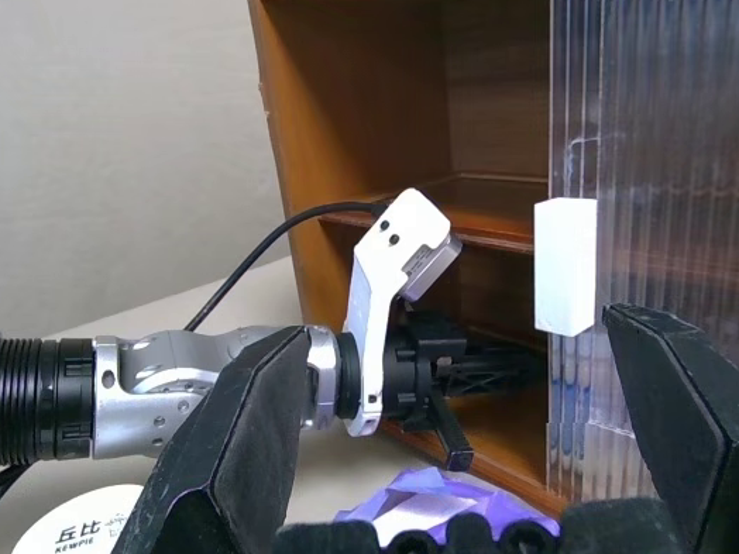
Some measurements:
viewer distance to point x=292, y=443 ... 94 mm
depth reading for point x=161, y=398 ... 253 mm
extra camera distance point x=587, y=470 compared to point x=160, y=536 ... 202 mm
